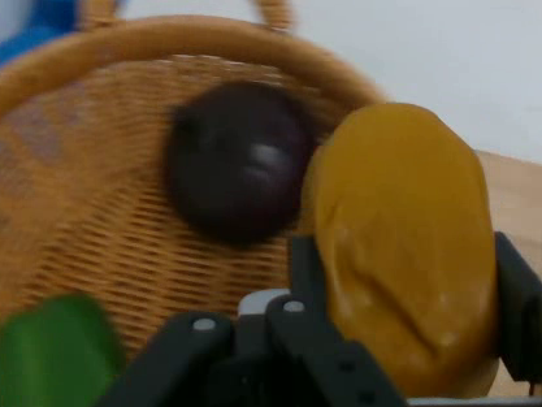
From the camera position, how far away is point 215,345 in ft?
0.443

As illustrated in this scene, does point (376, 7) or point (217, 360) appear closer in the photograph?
point (217, 360)

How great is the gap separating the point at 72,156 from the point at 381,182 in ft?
0.666

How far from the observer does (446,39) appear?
1.576 feet

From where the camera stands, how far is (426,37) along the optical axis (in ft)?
1.585

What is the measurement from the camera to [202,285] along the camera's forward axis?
336 mm

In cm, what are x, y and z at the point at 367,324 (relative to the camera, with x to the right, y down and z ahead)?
(2.0, 2.5, 16.4)

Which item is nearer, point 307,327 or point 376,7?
point 307,327

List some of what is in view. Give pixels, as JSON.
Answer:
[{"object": "oval woven wicker basket", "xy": [24, 202]}]

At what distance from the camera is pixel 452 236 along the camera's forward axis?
17.4 cm

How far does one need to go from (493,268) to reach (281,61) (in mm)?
196

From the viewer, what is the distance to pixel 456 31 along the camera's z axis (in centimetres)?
48.2

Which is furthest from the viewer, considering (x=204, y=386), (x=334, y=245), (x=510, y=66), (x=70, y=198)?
(x=510, y=66)

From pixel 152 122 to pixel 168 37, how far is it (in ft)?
0.129

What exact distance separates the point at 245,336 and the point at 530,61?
0.372 meters

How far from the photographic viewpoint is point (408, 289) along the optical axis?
16.6cm

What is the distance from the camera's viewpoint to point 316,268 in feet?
0.561

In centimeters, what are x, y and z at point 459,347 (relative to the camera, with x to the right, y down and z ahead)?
(3.8, 2.9, 16.1)
